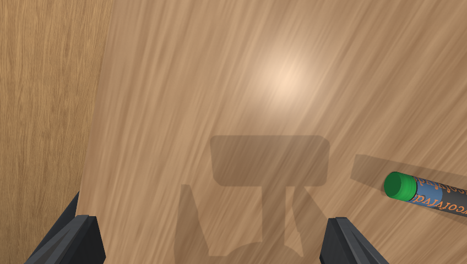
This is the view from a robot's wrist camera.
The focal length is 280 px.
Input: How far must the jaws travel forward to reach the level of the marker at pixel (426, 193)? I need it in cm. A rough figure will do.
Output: 8
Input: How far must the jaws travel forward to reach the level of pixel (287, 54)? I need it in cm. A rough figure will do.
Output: 9
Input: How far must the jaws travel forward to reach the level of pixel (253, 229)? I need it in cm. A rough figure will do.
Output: 10
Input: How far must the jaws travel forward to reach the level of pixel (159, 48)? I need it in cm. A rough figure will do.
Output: 10
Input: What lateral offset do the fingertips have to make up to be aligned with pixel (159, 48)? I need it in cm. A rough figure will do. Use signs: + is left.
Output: 3
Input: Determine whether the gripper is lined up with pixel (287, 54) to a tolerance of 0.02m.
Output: no
